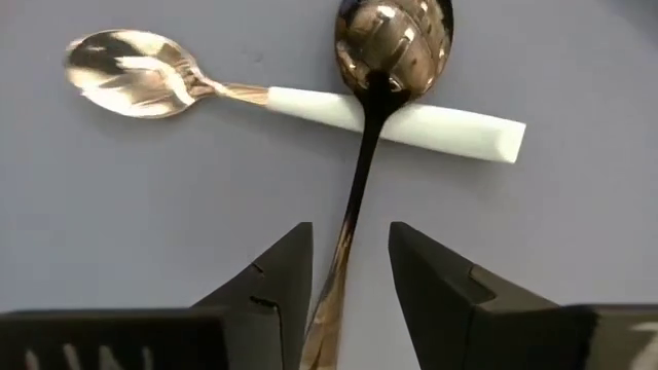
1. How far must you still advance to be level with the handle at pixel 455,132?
Approx. 0.025m.
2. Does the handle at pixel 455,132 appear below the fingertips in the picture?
No.
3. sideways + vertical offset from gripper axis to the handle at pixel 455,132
Roughly 0.036m to the right and 0.031m up.
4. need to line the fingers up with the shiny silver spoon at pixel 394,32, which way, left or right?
Right, I think.
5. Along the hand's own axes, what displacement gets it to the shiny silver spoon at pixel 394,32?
Move the gripper 0.012m to the right, 0.065m up and 0.026m forward.
